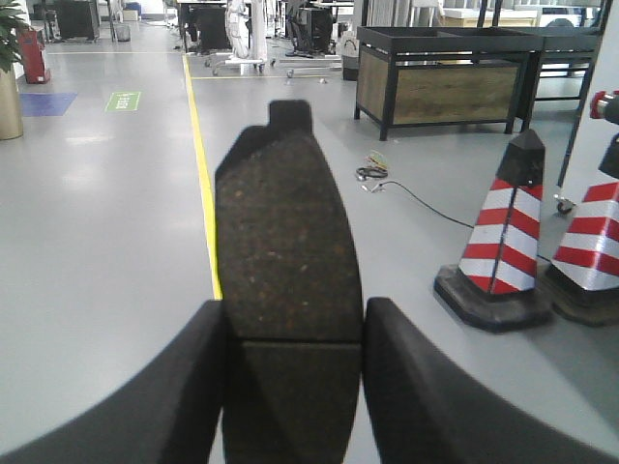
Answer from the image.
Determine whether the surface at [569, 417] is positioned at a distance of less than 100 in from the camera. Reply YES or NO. YES.
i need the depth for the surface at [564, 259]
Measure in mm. Roughly 1840 mm.
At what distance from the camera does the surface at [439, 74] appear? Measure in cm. Roughly 347.6 cm.
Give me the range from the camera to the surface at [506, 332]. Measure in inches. Roughly 65.4 in.
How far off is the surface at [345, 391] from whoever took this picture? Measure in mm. Roughly 116 mm.
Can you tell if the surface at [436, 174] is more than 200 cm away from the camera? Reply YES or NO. YES.
